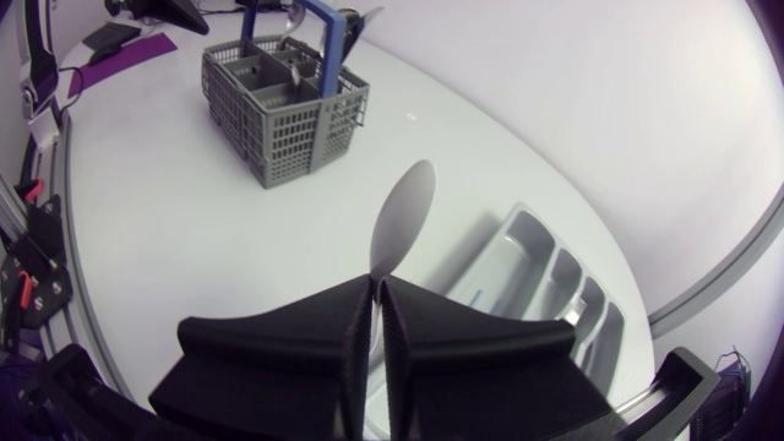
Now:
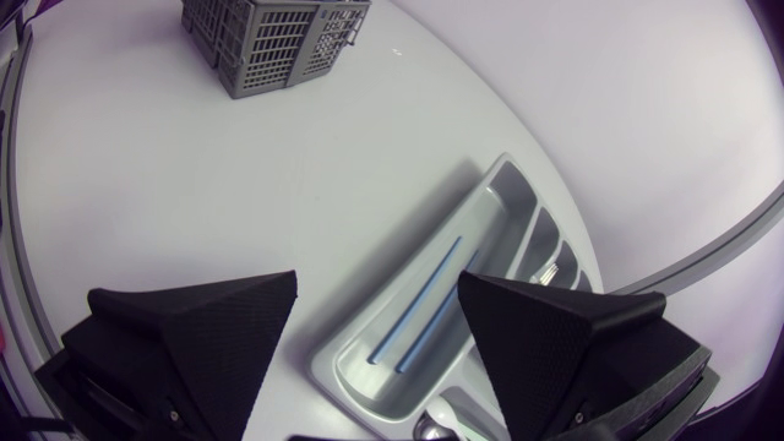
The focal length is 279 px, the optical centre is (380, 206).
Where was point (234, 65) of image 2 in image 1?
[260, 163]
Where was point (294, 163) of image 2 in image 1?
[322, 242]
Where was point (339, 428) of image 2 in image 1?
out of view
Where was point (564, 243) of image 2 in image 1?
[588, 279]
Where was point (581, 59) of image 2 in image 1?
[589, 81]
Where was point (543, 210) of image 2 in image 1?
[562, 251]
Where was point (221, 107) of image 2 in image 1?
[254, 196]
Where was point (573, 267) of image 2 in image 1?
[601, 300]
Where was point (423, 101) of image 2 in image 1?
[440, 162]
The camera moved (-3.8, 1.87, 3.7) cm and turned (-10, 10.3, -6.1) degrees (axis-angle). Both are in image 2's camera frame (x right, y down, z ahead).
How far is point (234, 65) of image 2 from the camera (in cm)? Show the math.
Same point in image 1: (260, 163)
Lens distortion: too large to triangulate
Estimated depth: about 20.8 cm
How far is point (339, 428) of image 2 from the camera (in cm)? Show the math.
Same point in image 1: out of view, so can't triangulate
Estimated depth: about 16.1 cm
